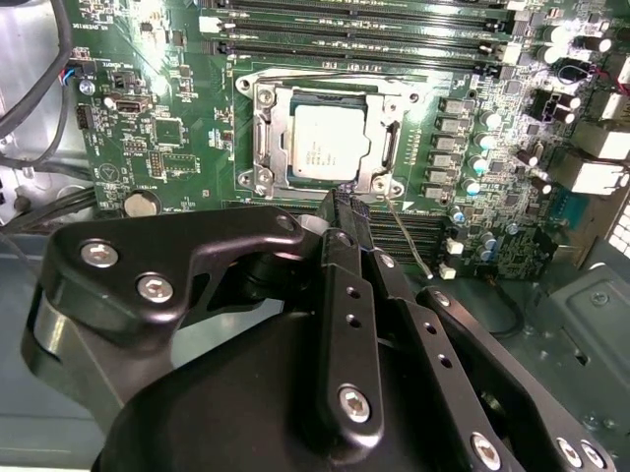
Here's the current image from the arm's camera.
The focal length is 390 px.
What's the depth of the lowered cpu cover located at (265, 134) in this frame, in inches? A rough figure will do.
Roughly 9in.
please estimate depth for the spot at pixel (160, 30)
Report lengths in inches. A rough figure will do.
Roughly 8in from the viewpoint.
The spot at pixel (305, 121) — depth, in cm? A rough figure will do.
I'd estimate 22cm.
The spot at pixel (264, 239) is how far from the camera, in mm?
Roughly 104mm.
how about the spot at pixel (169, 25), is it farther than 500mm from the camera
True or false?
False
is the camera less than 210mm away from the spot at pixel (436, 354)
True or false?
True
